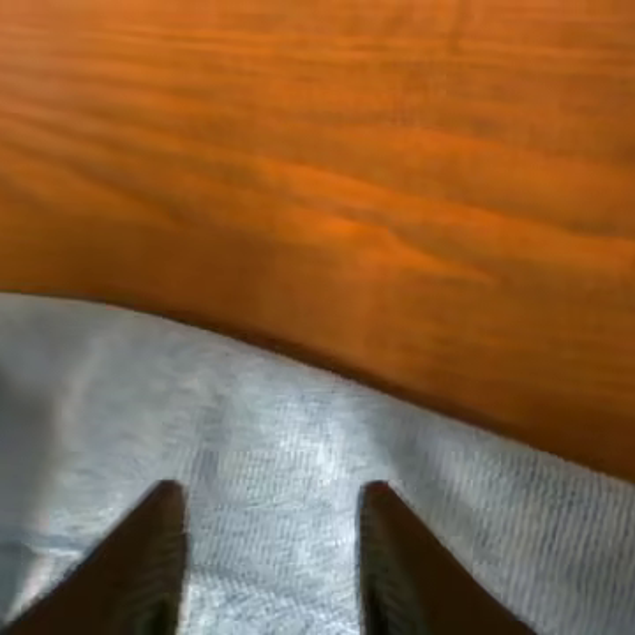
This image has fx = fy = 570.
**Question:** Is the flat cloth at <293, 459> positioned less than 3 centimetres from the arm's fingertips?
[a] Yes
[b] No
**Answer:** b

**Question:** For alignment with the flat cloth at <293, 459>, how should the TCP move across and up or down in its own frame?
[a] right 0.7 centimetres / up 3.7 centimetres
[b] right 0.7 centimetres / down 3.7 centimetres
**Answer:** b

